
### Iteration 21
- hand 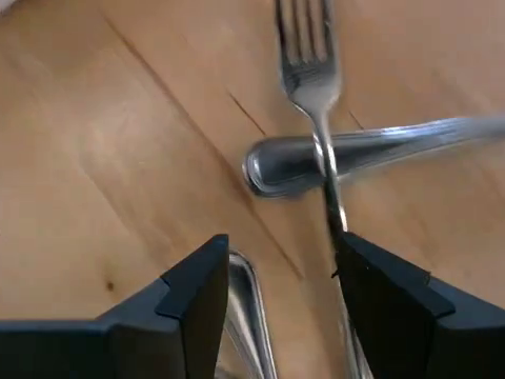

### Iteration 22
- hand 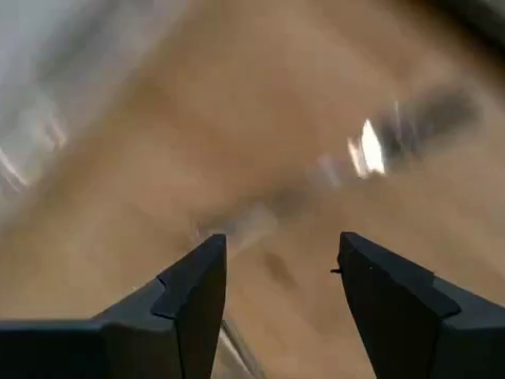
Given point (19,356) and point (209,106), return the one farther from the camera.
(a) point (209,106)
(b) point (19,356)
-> (a)
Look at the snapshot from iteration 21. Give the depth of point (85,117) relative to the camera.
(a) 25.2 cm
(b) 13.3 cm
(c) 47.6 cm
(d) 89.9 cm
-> (b)
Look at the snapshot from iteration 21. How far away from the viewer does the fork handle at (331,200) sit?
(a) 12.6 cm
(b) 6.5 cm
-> (a)
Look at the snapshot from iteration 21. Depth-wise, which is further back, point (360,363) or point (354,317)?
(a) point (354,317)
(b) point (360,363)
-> (b)
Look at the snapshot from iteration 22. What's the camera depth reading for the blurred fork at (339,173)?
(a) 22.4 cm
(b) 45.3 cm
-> (a)
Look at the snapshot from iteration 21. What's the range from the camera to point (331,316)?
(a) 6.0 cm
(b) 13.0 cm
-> (b)
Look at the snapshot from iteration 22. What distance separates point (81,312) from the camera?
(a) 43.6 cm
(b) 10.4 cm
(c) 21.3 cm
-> (c)
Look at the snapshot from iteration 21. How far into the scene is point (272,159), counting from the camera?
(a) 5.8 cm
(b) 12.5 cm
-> (b)
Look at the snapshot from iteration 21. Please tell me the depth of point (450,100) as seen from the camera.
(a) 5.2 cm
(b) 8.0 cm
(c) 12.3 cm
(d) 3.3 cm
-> (c)
